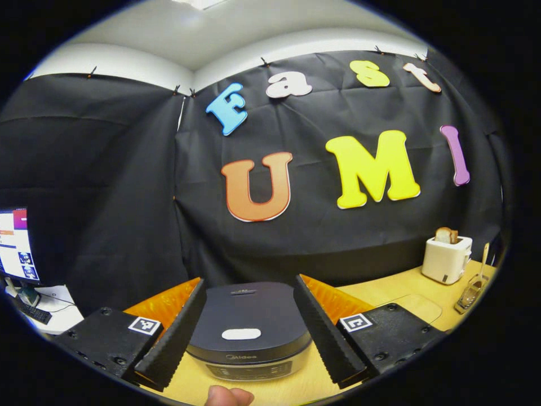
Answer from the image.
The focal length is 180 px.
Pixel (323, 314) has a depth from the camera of eight centimetres.
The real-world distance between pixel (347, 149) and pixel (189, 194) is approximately seventy-two centimetres.
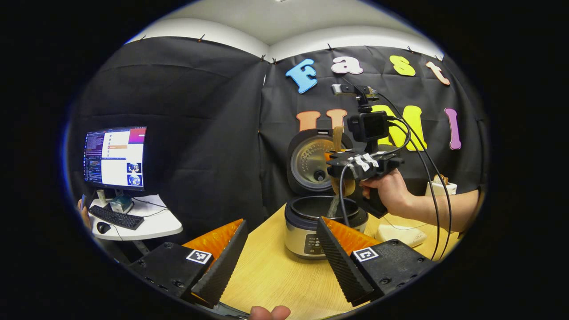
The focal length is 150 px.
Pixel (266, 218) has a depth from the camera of one hundred two centimetres.
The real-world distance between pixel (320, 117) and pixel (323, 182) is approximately fifty-four centimetres.
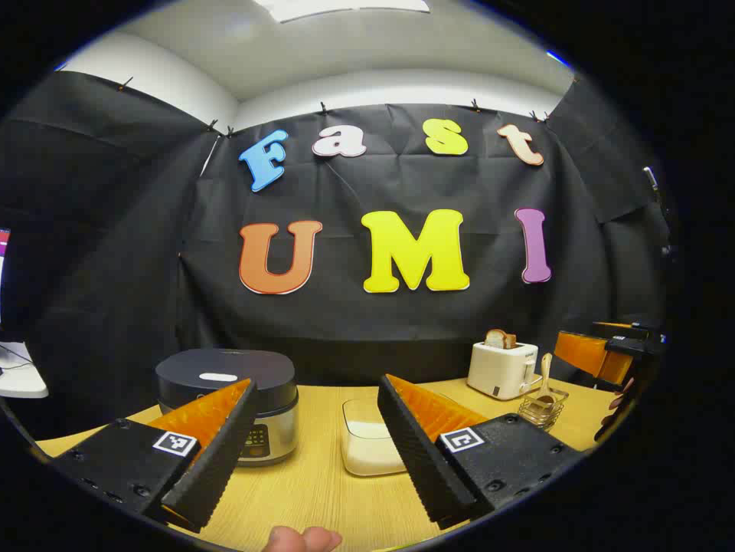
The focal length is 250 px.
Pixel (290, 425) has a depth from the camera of twenty-seven centimetres.
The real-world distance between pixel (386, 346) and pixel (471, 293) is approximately thirty-two centimetres.
